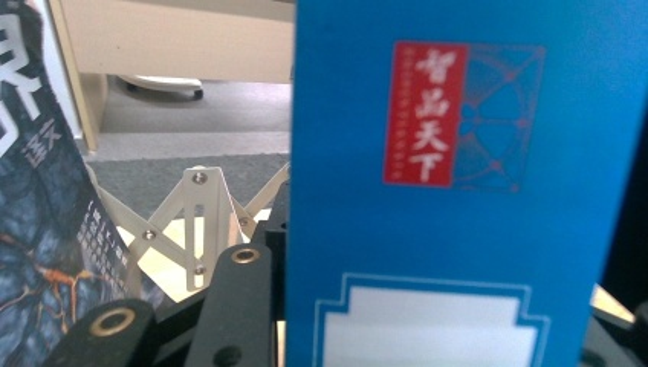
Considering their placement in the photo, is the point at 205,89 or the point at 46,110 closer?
the point at 46,110

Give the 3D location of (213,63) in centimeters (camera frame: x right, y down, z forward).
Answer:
(-44.7, -48.1, 132.6)

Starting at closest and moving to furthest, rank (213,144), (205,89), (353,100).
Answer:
1. (353,100)
2. (213,144)
3. (205,89)

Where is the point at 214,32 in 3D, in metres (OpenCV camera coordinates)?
(-0.416, -0.570, 1.249)

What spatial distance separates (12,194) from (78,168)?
2.10 inches

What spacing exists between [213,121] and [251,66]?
18.84 inches

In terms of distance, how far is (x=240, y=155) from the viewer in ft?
5.140

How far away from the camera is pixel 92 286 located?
0.566 feet

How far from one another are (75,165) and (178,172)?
1.304 meters

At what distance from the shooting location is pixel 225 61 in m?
1.340

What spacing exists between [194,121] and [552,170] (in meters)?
1.828

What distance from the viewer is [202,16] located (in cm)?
119.9

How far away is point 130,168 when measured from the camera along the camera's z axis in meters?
1.336

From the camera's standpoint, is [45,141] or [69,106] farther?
[69,106]

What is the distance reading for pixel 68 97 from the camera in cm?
119.5

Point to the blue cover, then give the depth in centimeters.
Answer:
(459,184), 4.8 centimeters

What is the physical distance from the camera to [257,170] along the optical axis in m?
1.507

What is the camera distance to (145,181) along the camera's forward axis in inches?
51.21
